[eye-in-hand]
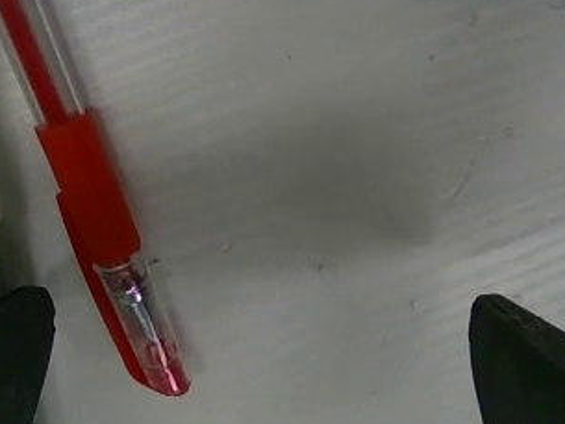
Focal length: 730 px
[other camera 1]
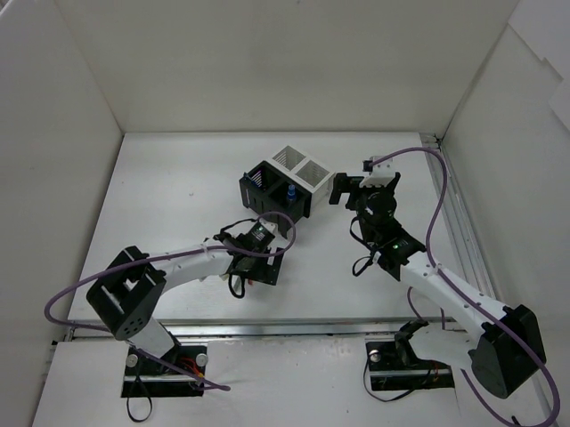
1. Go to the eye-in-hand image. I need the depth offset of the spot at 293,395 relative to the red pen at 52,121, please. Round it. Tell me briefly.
4cm farther.
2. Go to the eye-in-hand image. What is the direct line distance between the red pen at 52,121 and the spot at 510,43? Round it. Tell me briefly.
Roughly 9cm in a straight line.
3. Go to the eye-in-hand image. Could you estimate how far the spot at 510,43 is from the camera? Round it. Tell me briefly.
Roughly 14cm.
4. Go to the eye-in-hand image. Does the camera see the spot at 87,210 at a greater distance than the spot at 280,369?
No.
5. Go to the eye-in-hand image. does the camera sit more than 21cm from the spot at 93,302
No.
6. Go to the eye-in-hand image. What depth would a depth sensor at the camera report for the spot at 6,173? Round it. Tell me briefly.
About 14cm from the camera.
